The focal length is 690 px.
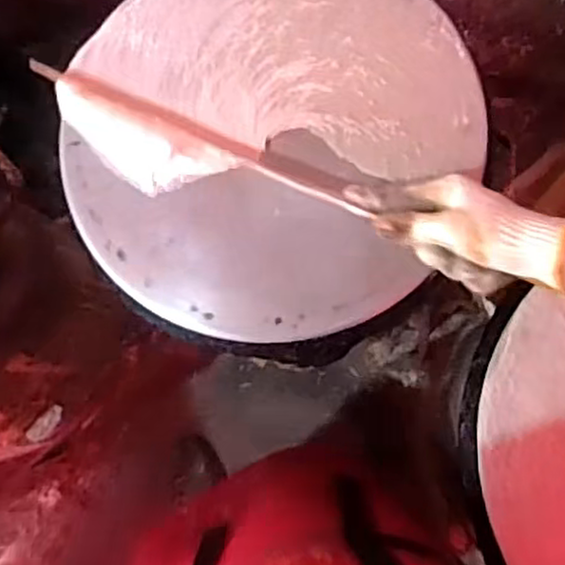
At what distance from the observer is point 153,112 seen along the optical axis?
1.965ft

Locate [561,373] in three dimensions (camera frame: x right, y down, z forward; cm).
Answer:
(23.1, 7.2, 56.5)

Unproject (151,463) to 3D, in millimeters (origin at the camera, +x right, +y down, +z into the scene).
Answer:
(-252, 347, 1454)

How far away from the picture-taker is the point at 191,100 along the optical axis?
61.6 centimetres

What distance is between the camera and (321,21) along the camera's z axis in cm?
61.7

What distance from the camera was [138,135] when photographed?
0.589 metres

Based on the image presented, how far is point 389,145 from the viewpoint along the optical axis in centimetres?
59.0

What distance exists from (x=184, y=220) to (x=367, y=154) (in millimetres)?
170

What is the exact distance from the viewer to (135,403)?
1449mm

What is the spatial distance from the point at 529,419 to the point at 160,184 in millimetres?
365

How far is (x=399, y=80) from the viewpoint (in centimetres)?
60.4

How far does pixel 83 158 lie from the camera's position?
2.060 ft

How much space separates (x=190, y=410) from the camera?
1.451 metres

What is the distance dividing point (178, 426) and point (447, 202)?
107.1cm

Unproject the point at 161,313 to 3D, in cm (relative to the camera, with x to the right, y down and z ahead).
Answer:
(-10.0, 2.2, 60.6)

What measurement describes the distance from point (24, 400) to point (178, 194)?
0.385 metres
